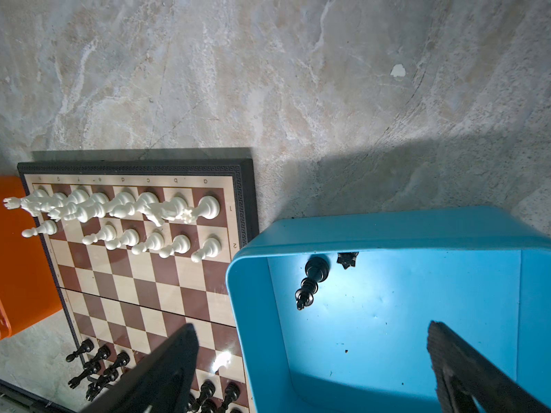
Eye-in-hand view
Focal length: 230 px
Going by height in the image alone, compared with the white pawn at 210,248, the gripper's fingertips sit lower.
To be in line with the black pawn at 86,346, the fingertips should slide 28.5cm left.
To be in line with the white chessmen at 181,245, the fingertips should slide 11.2cm left.
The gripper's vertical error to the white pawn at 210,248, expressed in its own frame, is 3.2cm down.
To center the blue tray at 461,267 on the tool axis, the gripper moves 10.5cm right and 2.2cm down.
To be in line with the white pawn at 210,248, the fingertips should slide 8.2cm left.
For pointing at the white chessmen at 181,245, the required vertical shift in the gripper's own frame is down.
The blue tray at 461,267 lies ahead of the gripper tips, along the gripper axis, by 6.3cm.
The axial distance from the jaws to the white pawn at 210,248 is 9.8cm.
